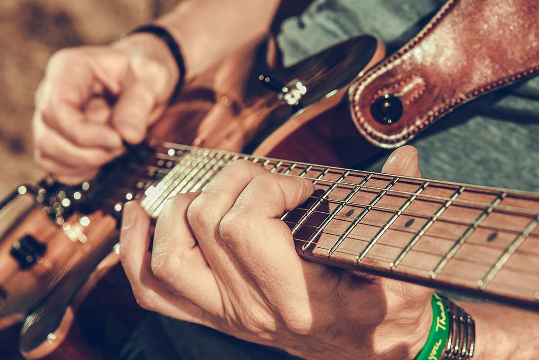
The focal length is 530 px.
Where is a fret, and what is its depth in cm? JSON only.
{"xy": [466, 235], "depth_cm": 21.4}
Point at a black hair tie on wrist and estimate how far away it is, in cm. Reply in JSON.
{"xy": [170, 46], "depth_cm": 49.3}
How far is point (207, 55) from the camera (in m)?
0.522
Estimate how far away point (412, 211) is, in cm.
23.0
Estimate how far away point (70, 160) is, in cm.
43.3
